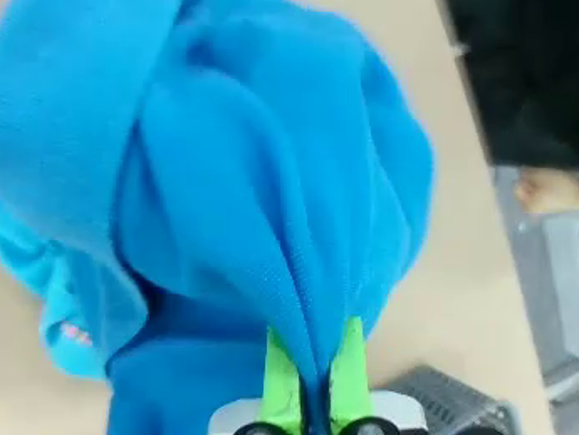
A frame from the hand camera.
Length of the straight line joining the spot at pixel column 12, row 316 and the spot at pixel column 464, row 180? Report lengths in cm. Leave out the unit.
43.7
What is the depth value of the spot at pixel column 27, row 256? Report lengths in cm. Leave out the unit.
45.3
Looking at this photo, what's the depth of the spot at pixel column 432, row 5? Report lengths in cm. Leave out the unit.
54.8
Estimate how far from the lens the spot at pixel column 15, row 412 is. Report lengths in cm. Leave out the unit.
48.2
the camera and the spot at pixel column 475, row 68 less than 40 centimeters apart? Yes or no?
no
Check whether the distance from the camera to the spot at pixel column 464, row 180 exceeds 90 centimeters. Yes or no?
no
